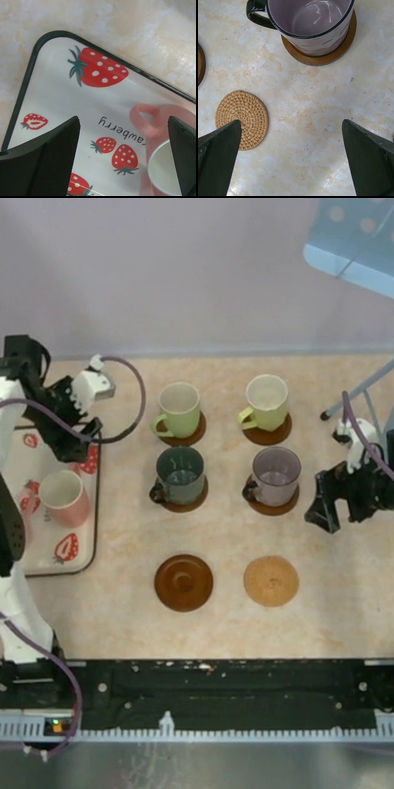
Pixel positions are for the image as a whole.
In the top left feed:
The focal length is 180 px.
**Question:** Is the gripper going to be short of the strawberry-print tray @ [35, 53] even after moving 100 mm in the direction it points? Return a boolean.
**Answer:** True

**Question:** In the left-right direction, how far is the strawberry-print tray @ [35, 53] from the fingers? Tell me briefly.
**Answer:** Roughly 121 mm left for the strawberry-print tray @ [35, 53].

